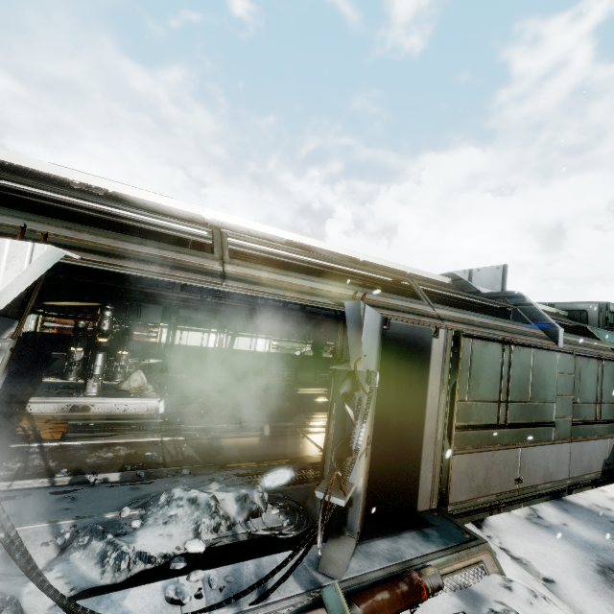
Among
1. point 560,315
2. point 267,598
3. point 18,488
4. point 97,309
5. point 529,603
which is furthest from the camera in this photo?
point 560,315

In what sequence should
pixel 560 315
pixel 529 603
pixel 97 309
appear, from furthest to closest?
pixel 560 315 → pixel 97 309 → pixel 529 603

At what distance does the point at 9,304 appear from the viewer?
2545mm

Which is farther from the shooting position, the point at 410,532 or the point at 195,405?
the point at 195,405

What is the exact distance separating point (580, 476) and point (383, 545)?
18.3ft

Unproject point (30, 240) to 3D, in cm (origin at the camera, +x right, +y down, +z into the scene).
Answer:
(-243, -58, 269)

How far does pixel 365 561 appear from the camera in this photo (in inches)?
131

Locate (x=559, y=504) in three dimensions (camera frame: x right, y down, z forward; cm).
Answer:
(473, 369, 575)

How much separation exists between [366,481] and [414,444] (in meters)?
1.04

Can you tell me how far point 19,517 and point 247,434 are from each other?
15.0 ft

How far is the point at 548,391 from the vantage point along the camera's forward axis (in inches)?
230

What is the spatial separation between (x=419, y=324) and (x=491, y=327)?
224 cm

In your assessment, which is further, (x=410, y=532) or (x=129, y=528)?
(x=410, y=532)

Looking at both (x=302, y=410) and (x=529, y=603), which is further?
(x=302, y=410)

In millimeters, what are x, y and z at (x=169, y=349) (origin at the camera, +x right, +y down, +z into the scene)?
(-4719, 1463, 10523)

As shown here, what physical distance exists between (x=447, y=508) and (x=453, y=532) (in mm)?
485

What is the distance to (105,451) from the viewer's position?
6.05 meters

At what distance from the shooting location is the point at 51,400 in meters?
7.54

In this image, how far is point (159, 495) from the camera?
3.82m

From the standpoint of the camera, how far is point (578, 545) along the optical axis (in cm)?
454

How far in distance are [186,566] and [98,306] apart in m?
8.48

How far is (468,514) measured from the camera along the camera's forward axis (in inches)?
186

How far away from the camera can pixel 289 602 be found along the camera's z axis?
106 inches
